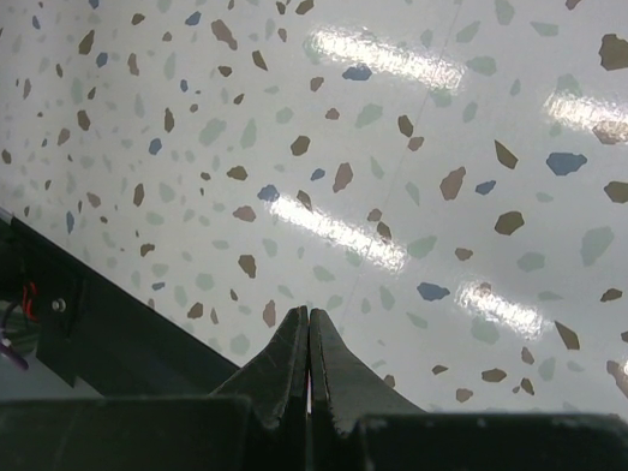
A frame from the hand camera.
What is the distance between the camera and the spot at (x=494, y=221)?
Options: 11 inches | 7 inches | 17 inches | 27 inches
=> 11 inches
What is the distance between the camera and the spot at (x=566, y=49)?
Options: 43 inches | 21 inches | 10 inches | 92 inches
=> 10 inches
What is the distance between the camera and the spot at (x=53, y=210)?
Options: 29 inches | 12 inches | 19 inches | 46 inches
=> 19 inches
